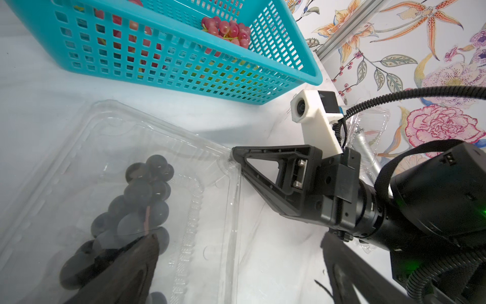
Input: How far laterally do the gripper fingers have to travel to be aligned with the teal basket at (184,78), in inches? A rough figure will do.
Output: 3 in to the left
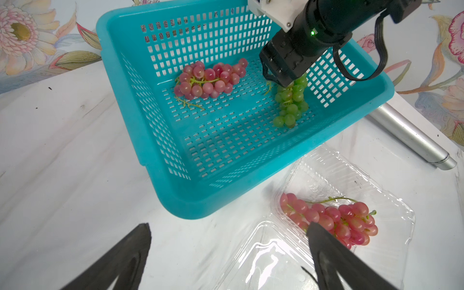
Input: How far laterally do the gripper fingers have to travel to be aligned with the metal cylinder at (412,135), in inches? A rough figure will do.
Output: 14 in to the right
